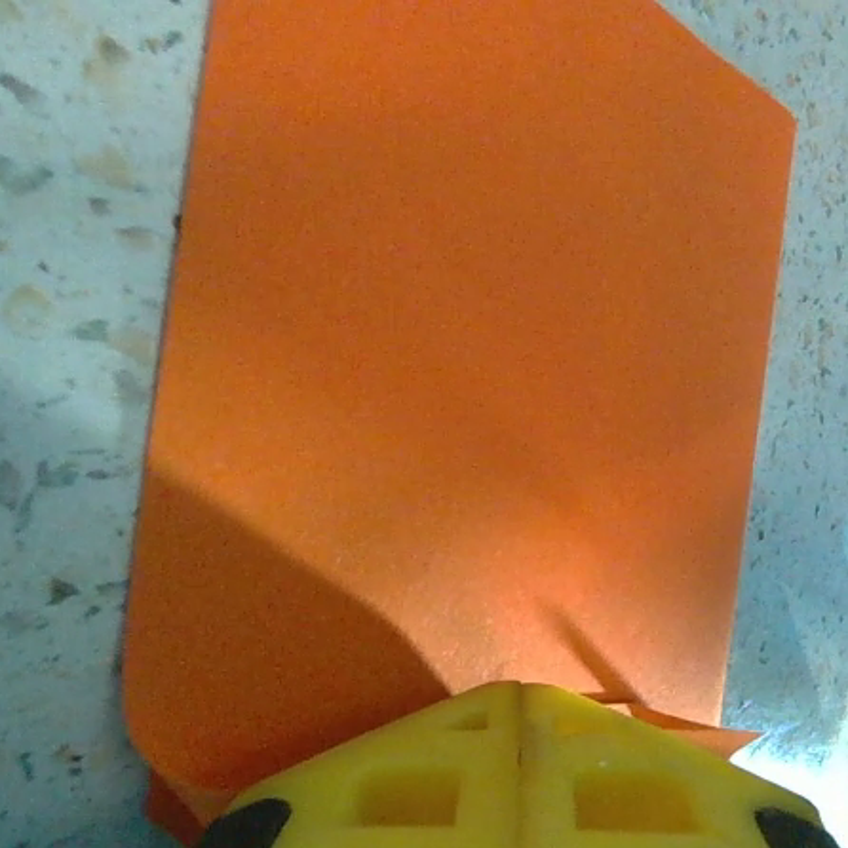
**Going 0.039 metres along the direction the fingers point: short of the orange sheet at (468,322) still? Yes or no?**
no

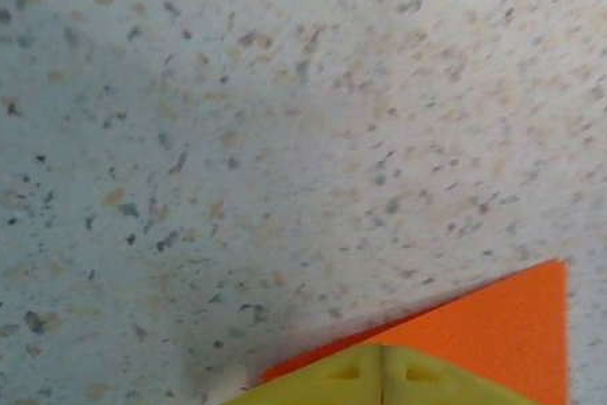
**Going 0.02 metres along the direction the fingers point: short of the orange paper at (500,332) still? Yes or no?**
yes

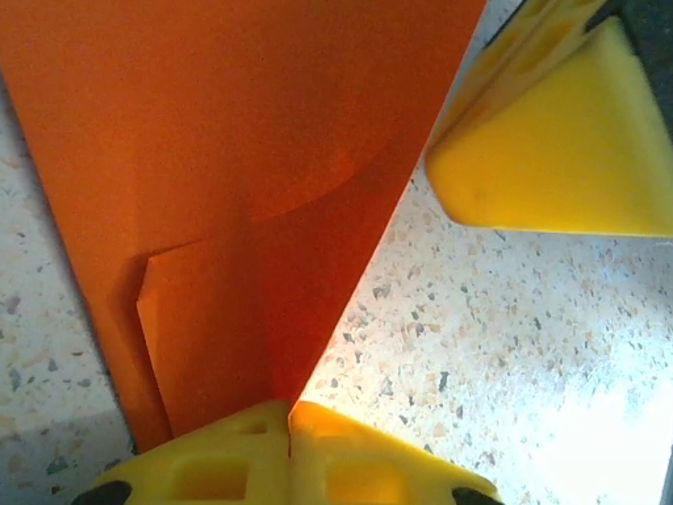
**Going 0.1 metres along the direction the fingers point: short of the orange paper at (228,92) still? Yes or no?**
no

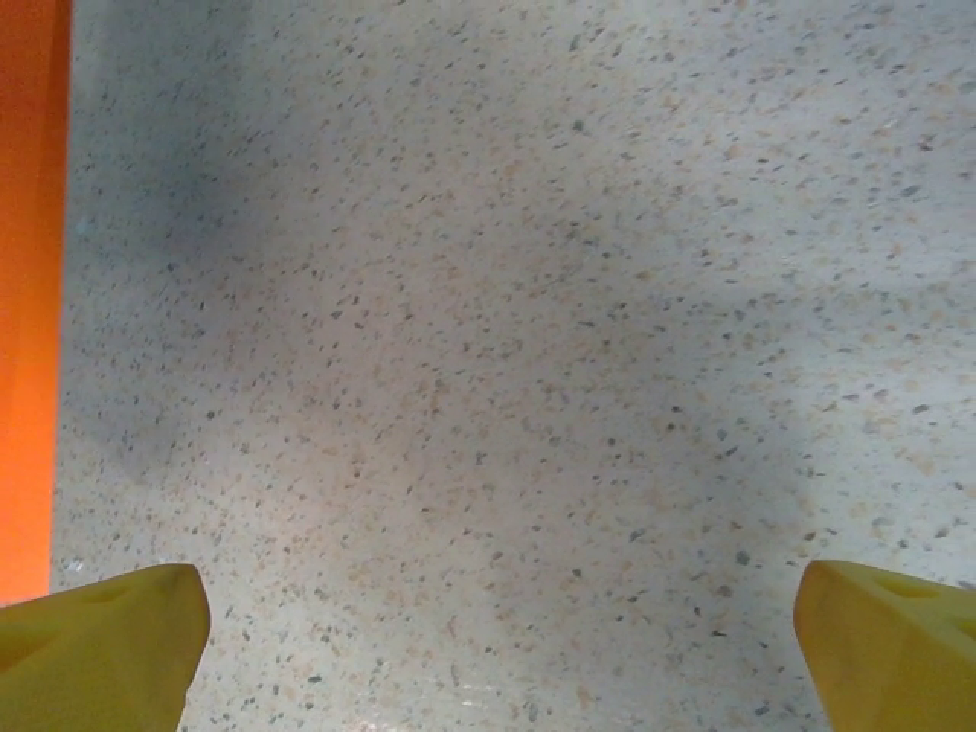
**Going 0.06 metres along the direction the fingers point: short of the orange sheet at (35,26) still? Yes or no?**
yes

